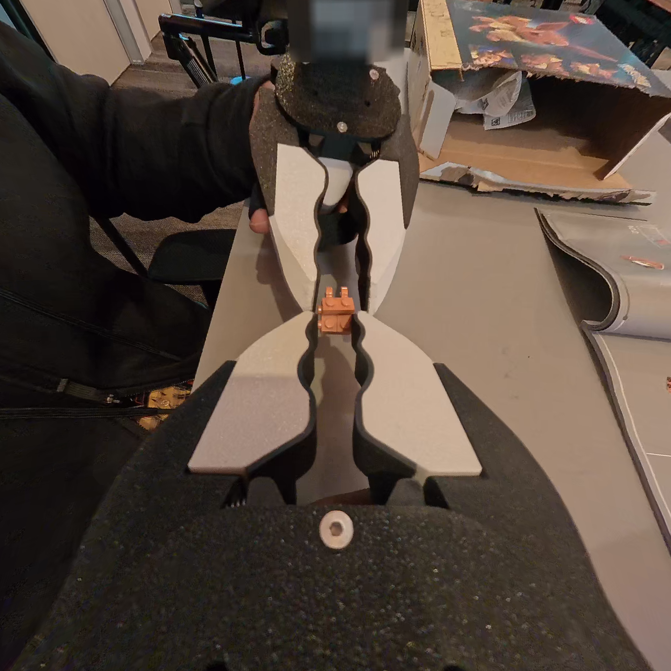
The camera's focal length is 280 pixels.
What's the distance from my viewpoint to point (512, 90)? About 33cm
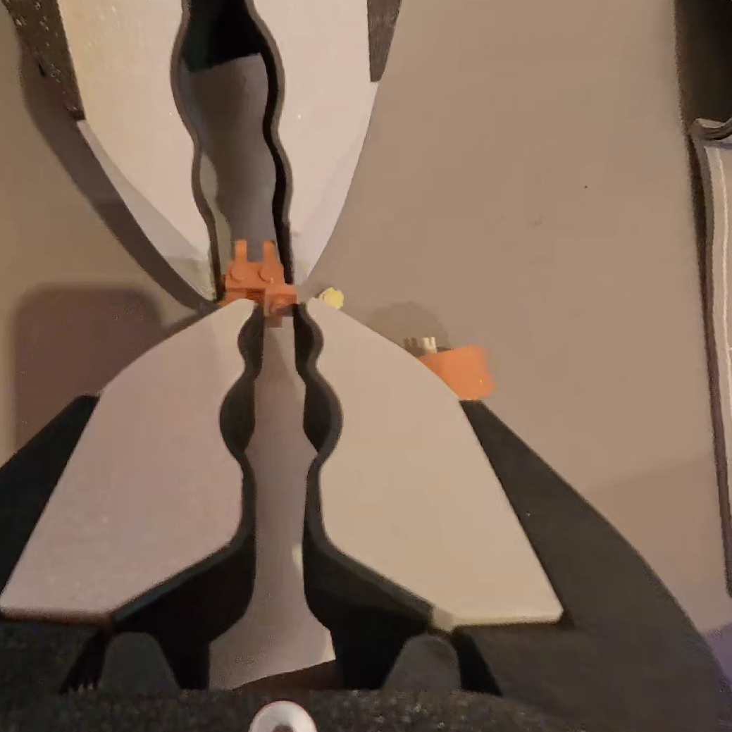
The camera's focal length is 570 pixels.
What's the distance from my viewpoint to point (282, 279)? About 15cm
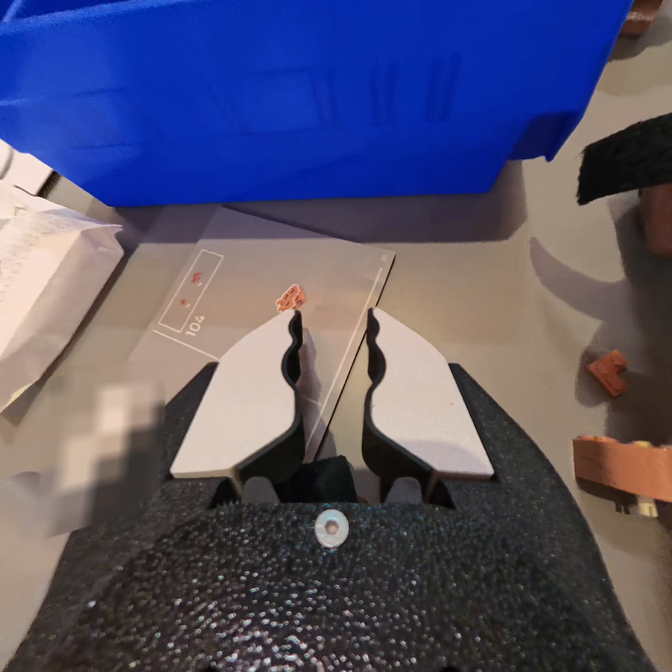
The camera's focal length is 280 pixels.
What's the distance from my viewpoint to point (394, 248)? About 17cm
